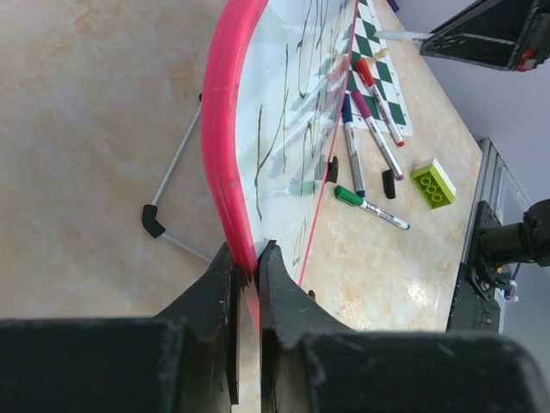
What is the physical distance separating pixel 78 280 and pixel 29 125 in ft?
0.362

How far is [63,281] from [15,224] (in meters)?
0.046

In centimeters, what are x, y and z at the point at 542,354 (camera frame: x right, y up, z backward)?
(47.7, -26.4, -69.5)

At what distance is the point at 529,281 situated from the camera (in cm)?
75.8

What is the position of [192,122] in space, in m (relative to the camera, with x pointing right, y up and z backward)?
(-0.075, 0.075, -0.328)

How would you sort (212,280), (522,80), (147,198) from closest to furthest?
(212,280) → (147,198) → (522,80)

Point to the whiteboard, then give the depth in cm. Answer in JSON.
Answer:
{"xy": [225, 129], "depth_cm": 7.7}

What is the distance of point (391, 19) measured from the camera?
0.704m

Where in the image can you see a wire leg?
[170, 169]

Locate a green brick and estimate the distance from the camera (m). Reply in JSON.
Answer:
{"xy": [432, 183], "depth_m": 0.564}

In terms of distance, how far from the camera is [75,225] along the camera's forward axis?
9.43 inches

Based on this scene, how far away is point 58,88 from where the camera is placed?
25.7cm

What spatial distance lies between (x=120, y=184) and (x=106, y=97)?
7.2 centimetres

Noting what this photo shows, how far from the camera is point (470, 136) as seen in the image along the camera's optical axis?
0.795 meters

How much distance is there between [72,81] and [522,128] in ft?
2.869

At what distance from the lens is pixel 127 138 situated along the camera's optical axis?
28.2 cm

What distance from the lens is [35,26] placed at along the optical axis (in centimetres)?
25.9

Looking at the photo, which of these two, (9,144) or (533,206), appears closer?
(9,144)

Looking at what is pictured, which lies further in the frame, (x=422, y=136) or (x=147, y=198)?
(x=422, y=136)

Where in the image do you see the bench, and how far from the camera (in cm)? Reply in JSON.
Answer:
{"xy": [5, 129], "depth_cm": 22.7}

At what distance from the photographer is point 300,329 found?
0.075 metres
